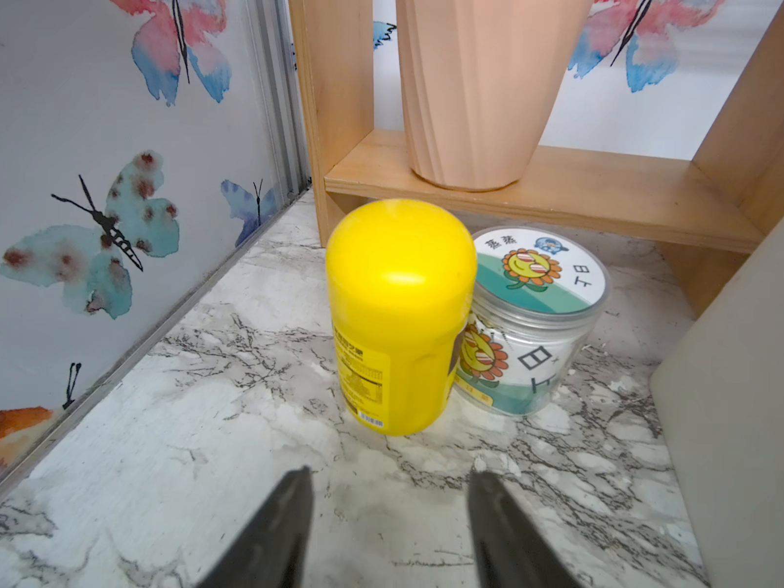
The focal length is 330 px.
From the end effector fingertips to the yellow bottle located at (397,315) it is 58 millimeters.
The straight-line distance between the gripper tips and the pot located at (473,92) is 220 millimeters.
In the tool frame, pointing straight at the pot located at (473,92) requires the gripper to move up.
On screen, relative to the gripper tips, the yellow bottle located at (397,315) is higher.
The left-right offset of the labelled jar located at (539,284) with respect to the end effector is 79 millimeters right.
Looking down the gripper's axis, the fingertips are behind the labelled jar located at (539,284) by 93 millimeters.
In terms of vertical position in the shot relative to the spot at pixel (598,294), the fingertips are further down.
